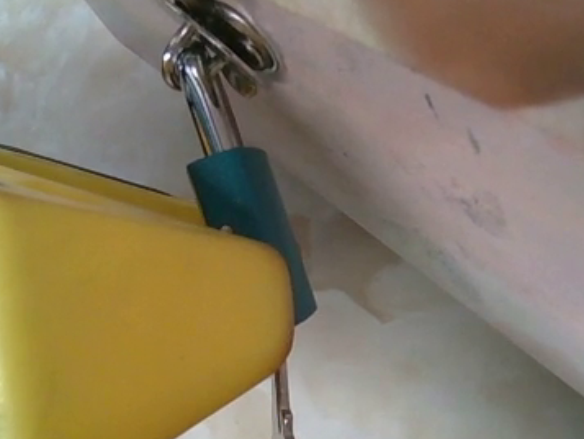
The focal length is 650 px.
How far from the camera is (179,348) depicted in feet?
0.226

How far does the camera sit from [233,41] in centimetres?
9.1

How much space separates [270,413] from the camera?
16.9 centimetres

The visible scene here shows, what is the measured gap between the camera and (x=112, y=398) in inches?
2.50

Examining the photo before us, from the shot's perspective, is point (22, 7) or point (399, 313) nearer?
point (399, 313)

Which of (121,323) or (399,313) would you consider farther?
(399,313)

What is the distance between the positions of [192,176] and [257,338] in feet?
0.090

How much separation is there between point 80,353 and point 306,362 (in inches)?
4.44

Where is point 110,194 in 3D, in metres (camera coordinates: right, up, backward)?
(-0.030, 0.004, -0.107)

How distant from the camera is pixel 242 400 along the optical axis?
17.5cm

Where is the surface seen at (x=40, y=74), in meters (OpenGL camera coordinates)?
(-0.114, 0.065, -0.291)

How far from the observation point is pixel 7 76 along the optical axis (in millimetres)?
306

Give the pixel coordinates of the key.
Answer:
(283, 429)

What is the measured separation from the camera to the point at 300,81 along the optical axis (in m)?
0.093

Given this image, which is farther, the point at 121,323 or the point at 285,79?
the point at 285,79

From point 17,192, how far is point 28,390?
0.061 ft

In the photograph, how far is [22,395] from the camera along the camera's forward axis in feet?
0.192
